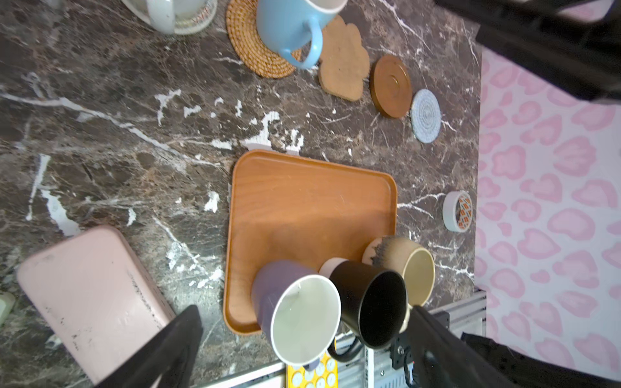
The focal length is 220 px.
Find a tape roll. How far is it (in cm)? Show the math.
Position in the image: (458, 221)
Opposite edges: (457, 191), (457, 231)
Size in pixels = 231 - 191 = 40 px
Actual size ≈ 9.0 cm
Distance from the camera = focal length × actual size / size in pixels = 220 × 9.0 / 40 = 49.5 cm
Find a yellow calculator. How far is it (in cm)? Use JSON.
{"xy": [328, 375], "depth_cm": 33.3}
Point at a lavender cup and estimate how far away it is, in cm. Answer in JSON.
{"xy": [296, 299], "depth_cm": 30.6}
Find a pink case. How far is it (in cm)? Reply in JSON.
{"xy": [85, 280], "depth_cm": 18.7}
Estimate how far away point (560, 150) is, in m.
0.535
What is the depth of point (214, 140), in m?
0.267
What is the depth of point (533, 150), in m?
0.573
